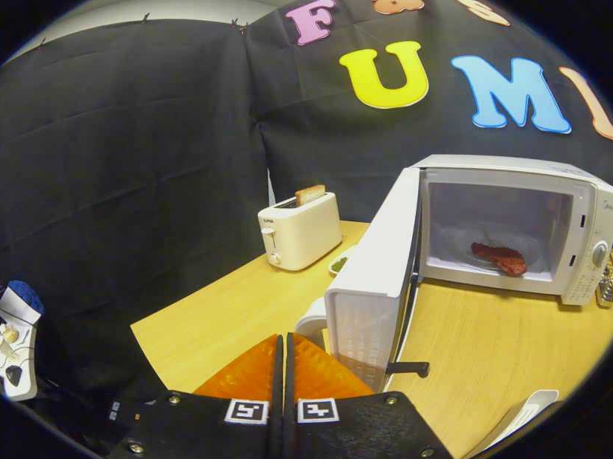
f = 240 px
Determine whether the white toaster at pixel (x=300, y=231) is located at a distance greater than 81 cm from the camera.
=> nope
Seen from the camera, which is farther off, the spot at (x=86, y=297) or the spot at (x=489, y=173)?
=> the spot at (x=86, y=297)
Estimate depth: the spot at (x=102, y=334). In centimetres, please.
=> 58.5 cm
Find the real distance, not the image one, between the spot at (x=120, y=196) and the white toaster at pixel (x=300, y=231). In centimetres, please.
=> 62.5 cm
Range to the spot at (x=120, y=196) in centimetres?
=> 63.0 cm
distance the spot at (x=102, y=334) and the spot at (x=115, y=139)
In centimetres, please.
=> 82.4 cm
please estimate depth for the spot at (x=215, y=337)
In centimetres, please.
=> 35.8 cm
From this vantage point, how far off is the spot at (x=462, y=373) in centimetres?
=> 19.9 cm
